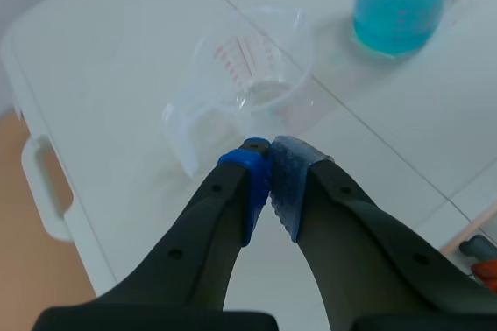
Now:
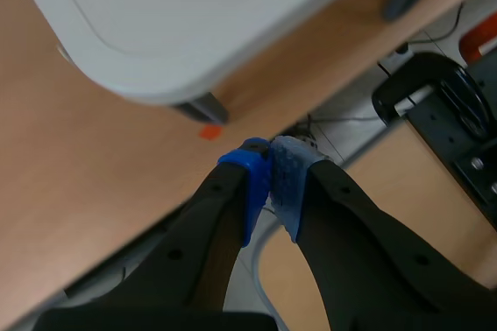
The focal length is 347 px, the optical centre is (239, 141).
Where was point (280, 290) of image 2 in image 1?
out of view
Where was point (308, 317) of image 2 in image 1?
out of view
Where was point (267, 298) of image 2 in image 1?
out of view
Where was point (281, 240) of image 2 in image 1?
out of view
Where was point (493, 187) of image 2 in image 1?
out of view
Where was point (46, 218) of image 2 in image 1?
out of view
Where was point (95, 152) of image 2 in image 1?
out of view
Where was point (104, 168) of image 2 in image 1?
out of view
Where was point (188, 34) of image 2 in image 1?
out of view
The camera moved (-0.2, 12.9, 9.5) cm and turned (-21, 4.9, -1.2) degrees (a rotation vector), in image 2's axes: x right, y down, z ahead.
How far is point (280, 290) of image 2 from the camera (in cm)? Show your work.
Same point in image 1: out of view, so can't triangulate
Estimated depth ≈ 37.1 cm
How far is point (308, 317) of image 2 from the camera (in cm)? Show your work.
Same point in image 1: out of view, so can't triangulate
Estimated depth ≈ 36.4 cm
